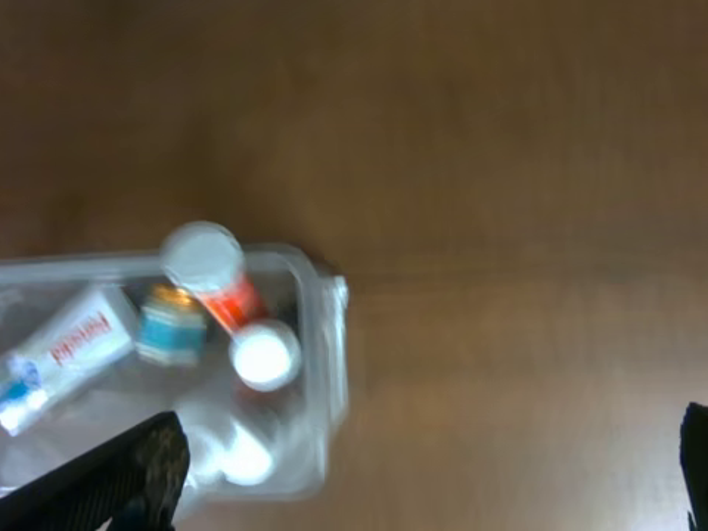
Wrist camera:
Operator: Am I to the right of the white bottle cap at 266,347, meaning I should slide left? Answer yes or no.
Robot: yes
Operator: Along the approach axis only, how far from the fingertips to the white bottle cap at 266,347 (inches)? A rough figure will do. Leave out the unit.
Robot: 5
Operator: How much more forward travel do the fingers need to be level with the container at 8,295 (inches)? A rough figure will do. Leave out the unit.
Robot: 10
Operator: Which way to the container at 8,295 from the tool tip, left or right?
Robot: left
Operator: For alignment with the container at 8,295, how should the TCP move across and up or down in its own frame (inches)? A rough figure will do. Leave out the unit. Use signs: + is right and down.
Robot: -13, 4
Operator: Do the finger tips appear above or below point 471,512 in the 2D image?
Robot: above
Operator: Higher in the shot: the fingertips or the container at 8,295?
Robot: the container at 8,295
